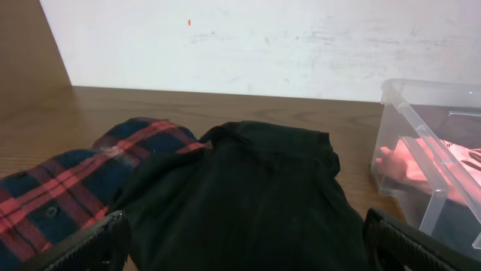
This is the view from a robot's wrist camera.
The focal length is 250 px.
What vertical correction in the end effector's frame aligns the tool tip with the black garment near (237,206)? down by 11 cm
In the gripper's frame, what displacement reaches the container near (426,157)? right by 18 cm, then down by 5 cm, then forward by 13 cm
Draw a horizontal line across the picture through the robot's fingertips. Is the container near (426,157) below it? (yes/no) no
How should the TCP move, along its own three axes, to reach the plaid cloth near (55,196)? left by 20 cm, then down by 10 cm, then forward by 13 cm
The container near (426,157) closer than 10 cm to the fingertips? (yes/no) no
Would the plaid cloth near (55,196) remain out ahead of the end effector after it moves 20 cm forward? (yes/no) no
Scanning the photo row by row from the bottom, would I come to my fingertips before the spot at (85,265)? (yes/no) no
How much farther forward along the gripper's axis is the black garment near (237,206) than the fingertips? 13 cm
